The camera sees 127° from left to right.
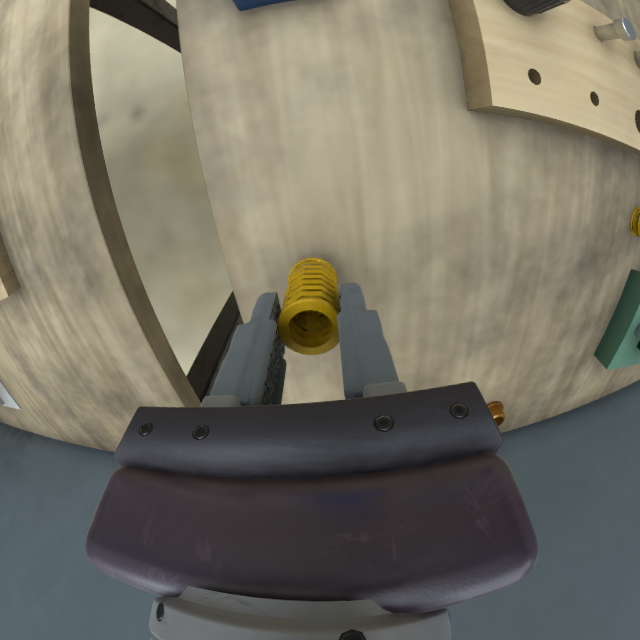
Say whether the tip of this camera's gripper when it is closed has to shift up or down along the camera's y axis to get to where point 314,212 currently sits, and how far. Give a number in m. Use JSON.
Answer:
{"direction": "up", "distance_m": 0.063}

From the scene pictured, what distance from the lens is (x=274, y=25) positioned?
10.6cm

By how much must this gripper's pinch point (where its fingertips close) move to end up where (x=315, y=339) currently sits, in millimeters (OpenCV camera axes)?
(2, 15, -2)

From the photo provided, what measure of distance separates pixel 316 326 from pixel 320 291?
0.027 metres

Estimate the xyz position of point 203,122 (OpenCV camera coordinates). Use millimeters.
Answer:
(-73, -123, 140)

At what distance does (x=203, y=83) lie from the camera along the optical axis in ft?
0.411

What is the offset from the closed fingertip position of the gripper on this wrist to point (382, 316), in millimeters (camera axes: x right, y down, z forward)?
(52, 2, 62)

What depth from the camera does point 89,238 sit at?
0.176m

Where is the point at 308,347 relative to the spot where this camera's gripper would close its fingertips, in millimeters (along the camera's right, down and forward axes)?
(-1, 19, -12)

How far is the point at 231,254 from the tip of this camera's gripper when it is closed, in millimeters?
78

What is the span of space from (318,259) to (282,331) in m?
0.058

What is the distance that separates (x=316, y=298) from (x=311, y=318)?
0.036 metres

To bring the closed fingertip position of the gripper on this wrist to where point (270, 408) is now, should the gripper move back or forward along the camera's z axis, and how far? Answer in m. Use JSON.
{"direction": "back", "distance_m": 0.086}

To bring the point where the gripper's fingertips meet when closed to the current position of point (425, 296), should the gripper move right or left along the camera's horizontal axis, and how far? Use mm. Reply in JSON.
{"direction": "right", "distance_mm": 84}

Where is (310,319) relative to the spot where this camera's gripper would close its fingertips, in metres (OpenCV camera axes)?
(-0.001, 0.005, 0.010)

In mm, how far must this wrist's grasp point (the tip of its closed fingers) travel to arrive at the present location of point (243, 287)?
73

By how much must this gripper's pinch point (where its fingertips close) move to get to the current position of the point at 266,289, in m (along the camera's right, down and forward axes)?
(-0.034, -0.017, 0.050)

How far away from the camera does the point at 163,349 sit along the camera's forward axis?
0.838 ft

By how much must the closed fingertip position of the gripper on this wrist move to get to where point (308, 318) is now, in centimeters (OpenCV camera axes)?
(-0.2, 0.4, 1.0)

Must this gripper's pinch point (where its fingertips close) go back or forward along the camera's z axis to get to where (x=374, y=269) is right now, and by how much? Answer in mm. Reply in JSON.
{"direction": "forward", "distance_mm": 42}
